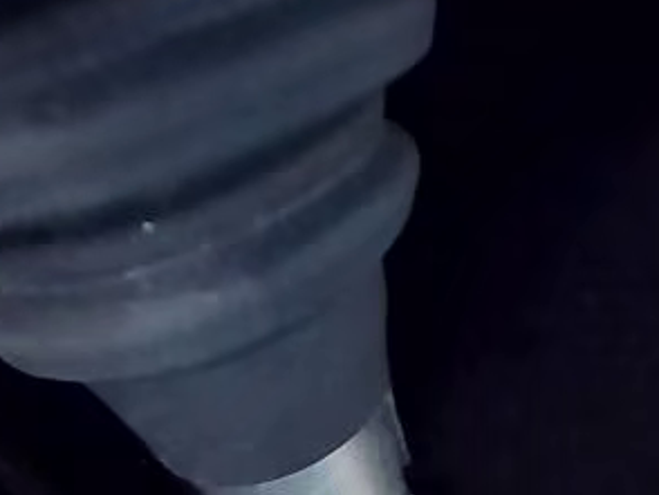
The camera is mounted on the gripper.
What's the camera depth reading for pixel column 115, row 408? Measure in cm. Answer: 6.4
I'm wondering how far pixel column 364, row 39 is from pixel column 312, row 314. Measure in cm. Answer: 2.3
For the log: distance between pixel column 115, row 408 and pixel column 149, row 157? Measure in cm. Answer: 2.4
